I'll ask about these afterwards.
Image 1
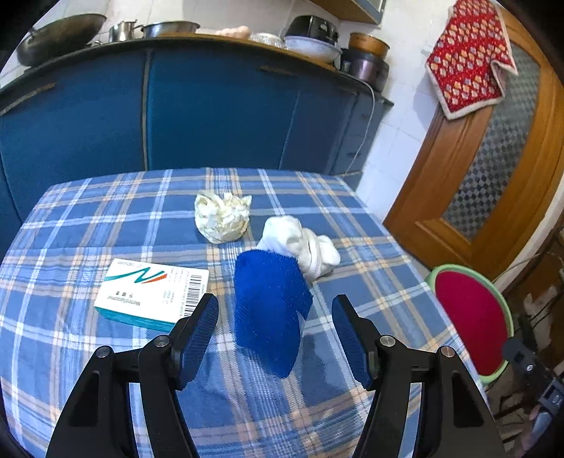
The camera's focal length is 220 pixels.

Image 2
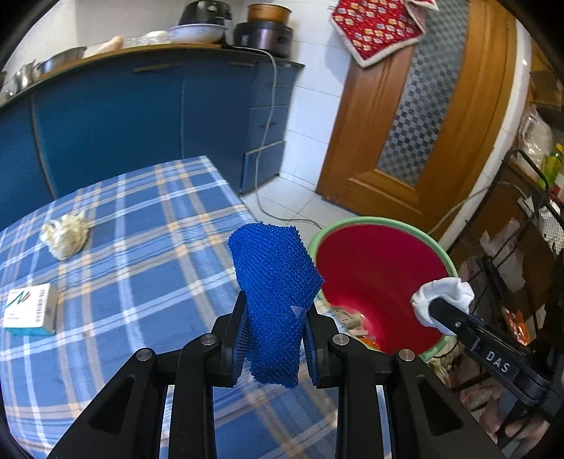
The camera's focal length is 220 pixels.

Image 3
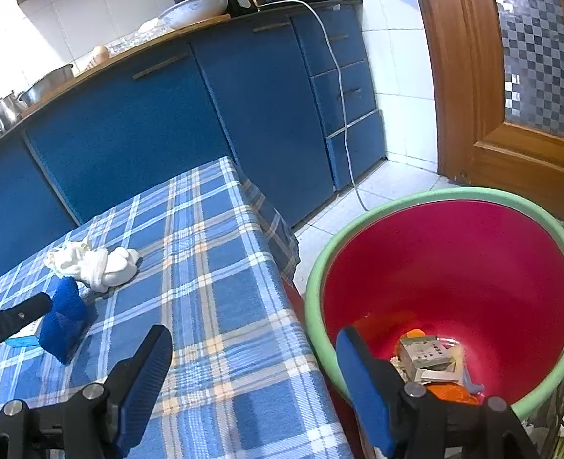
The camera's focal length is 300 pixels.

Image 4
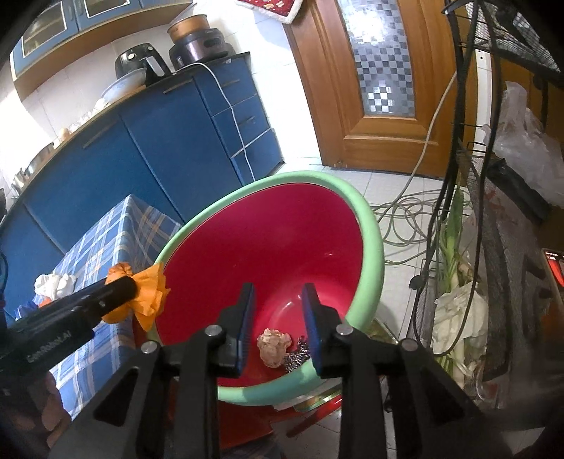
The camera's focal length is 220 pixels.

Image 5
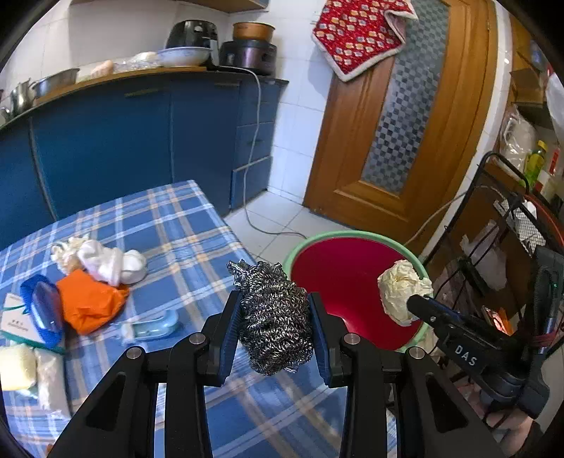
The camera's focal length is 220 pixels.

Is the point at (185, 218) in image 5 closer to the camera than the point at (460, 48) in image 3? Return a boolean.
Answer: true
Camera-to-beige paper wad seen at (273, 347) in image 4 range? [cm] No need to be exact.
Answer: approx. 33 centimetres
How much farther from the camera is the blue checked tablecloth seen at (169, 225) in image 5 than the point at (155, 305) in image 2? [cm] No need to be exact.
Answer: 14 centimetres
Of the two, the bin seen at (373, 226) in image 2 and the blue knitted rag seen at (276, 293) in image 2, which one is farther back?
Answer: the bin
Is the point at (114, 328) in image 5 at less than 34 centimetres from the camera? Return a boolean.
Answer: true
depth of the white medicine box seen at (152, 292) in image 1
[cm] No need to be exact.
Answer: approx. 14 centimetres
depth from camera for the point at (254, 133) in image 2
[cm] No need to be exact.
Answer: approx. 100 centimetres
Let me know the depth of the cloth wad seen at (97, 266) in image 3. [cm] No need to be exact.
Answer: approx. 26 centimetres
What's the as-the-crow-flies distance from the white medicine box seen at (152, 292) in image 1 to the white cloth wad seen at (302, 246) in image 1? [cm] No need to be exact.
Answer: approx. 12 centimetres
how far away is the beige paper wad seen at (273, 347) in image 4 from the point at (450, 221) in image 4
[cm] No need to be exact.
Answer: approx. 44 centimetres
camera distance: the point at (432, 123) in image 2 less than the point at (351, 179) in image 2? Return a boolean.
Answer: true
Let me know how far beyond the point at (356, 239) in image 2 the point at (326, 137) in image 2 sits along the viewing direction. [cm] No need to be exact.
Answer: approx. 81 centimetres
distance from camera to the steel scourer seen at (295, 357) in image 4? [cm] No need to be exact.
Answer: approx. 31 centimetres
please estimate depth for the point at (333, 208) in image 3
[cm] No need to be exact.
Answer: approx. 123 centimetres
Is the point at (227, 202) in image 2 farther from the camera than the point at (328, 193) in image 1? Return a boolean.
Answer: false
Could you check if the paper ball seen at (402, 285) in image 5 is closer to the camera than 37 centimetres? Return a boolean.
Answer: true
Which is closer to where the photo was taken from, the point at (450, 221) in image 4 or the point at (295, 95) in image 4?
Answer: the point at (450, 221) in image 4
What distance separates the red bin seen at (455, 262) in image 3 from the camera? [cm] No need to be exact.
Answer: approx. 32 centimetres
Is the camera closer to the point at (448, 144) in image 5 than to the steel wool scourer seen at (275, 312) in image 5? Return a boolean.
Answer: false
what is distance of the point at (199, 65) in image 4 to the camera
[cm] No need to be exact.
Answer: approx. 71 centimetres
